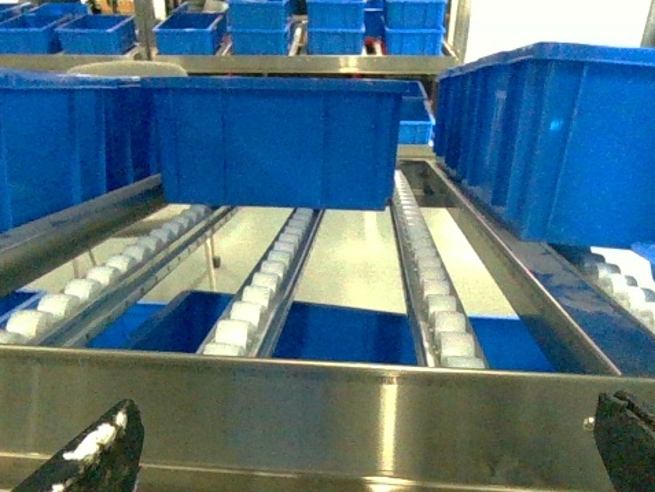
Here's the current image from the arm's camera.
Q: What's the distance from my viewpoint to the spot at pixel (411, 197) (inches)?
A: In this image, the depth of the spot at pixel (411, 197) is roughly 34.8 in.
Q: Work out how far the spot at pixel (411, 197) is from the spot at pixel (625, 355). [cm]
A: The real-world distance between the spot at pixel (411, 197) and the spot at pixel (625, 355) is approximately 59.9 cm.
